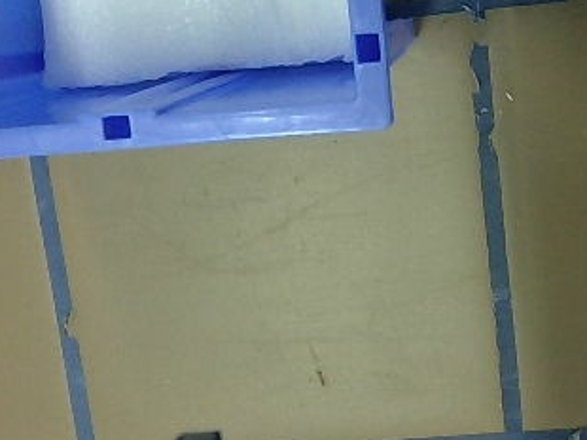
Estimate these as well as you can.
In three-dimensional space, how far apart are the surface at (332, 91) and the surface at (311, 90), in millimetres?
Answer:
16
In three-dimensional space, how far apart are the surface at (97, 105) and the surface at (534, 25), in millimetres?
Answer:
211
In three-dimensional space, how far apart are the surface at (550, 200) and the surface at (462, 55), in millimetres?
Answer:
88
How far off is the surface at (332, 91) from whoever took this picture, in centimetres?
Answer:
34.6
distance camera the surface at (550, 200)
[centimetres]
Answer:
44.5
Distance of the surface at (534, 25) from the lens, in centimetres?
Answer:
42.3
